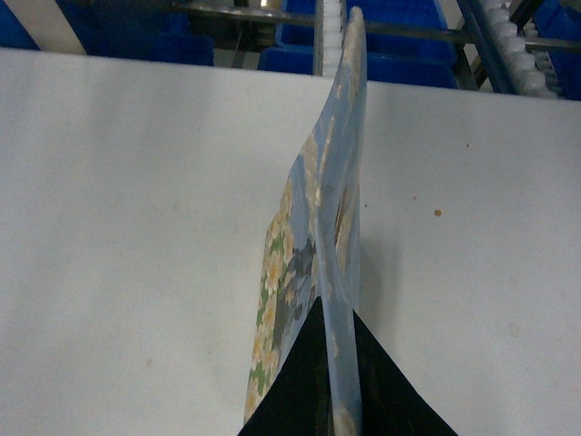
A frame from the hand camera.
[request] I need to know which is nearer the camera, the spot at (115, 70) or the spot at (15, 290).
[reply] The spot at (15, 290), it seems.
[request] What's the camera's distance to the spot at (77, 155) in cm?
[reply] Roughly 25.2 centimetres.
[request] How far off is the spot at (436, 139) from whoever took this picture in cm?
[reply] Around 27.0 centimetres.
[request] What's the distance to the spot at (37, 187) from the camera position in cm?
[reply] 24.2 centimetres.
